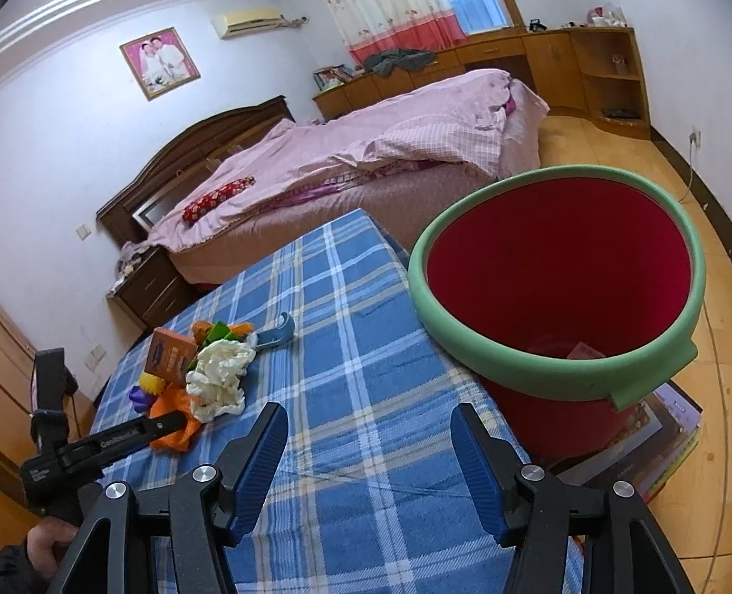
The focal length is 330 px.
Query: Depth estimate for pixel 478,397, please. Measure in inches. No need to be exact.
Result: 7 in.
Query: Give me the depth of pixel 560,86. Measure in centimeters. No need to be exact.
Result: 191 cm.
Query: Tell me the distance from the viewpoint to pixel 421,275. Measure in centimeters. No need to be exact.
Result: 24 cm.
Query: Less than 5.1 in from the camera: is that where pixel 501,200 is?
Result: No.
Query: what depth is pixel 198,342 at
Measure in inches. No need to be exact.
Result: 11 in.
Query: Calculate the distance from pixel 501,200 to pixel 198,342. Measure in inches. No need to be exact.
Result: 13 in.
